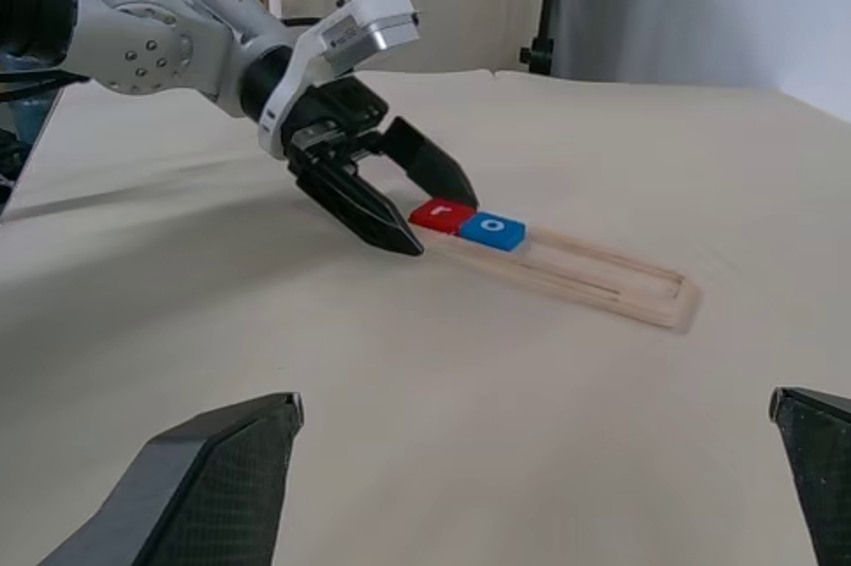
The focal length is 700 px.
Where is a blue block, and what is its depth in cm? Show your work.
Location: (491, 231)
Edge pixels: (465, 223), (522, 239)
Size in pixels = √((522 - 465)² + (239 - 223)²) = 59 px
Real size ≈ 3.4 cm
Depth = focal length × real size / size in pixels = 700 × 3.4 / 59 = 40.3 cm
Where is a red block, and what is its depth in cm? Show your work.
Location: (443, 217)
Edge pixels: (417, 209), (465, 221)
Size in pixels = √((465 - 417)² + (221 - 209)²) = 49 px
Real size ≈ 3.0 cm
Depth = focal length × real size / size in pixels = 700 × 3.0 / 49 = 42.9 cm
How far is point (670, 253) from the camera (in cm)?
41.3
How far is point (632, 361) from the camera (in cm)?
31.1
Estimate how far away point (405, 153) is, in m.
0.407
